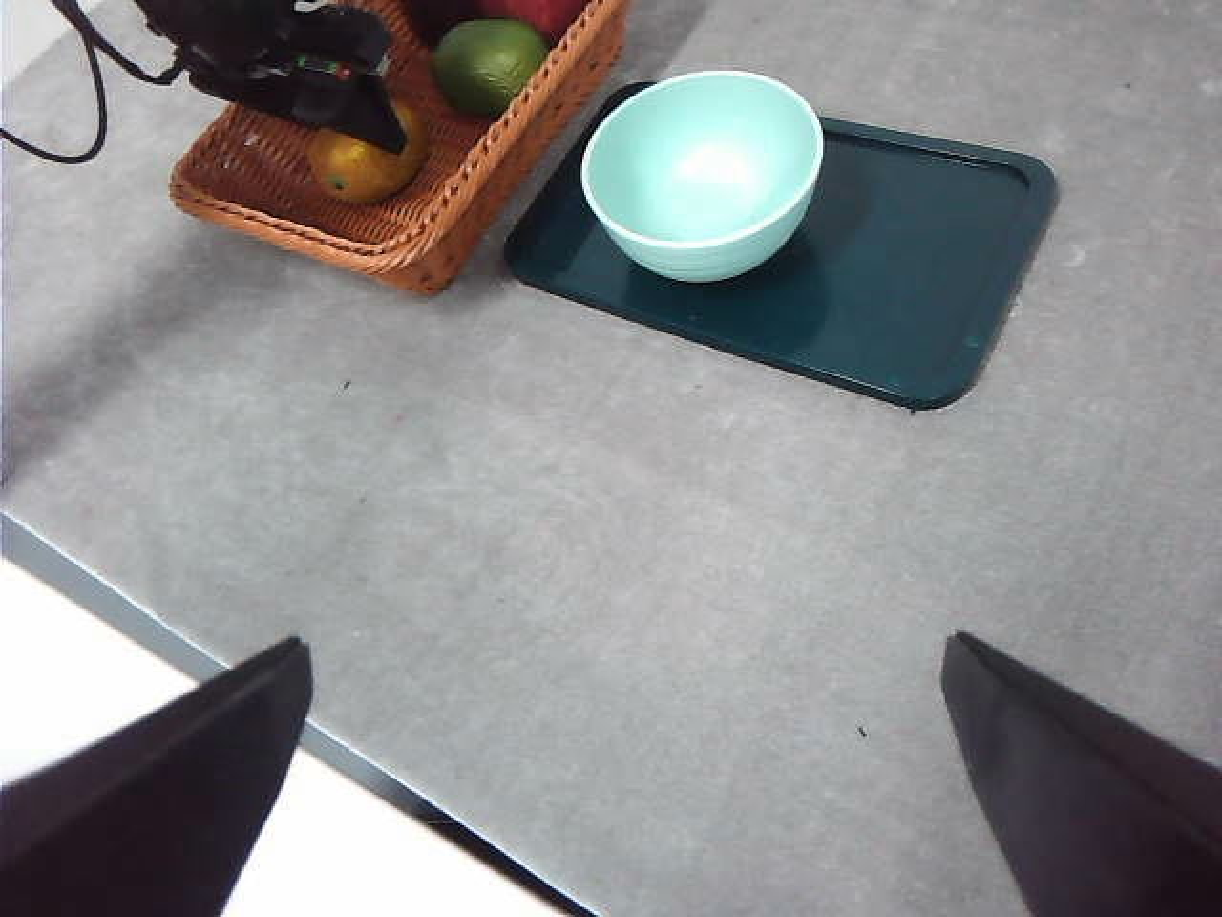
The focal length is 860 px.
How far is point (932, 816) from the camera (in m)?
0.321
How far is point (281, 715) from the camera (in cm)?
11.4
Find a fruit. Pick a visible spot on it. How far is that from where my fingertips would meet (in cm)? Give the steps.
Where the fingertips would meet: at (633, 662), depth ≈ 12.3 cm
Fruit: at (363, 169), depth ≈ 49.2 cm
Ahead = object depth - fingertip depth = 49.2 - 12.3 = 36.9 cm
Right of the fingertips ≈ -15.1 cm
Down from the fingertips ≈ -19.3 cm
Total distance = sqrt(ahead^2 + right^2 + down^2) = sqrt(36.9^2 + (-15.1)^2 + (-19.3)^2) = 44.3 cm
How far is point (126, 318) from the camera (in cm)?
54.0
